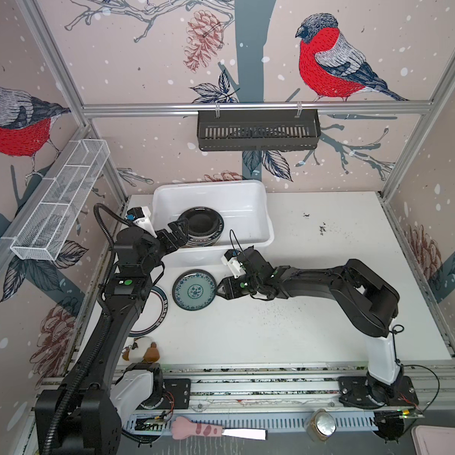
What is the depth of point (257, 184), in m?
1.091
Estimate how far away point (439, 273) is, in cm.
95.2
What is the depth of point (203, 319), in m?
0.878
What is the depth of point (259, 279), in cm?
75.2
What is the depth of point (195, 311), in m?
0.887
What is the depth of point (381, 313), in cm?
51.0
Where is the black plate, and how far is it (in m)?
(206, 218), 1.114 m
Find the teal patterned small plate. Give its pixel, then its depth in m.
(194, 289), 0.951 m
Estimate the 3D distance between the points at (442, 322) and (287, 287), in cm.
64.3
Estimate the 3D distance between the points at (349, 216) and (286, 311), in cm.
52.1
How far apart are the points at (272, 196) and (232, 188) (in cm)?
24.1
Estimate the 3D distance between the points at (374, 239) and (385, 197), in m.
0.299
